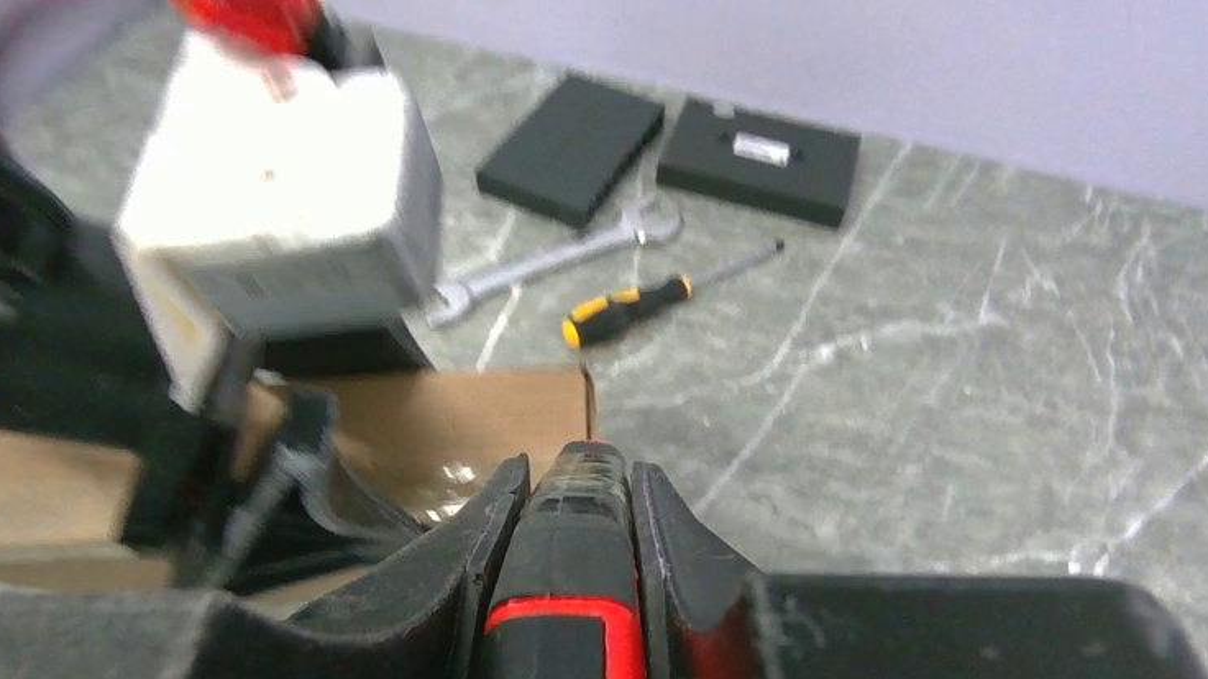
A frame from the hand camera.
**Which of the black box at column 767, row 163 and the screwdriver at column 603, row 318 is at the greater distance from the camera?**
The black box is deeper.

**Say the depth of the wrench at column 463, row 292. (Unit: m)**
0.53 m or so.

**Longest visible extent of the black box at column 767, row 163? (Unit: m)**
I'd guess 0.16 m.

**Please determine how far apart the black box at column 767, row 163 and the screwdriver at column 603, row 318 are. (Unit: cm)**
Straight line: 22 cm.

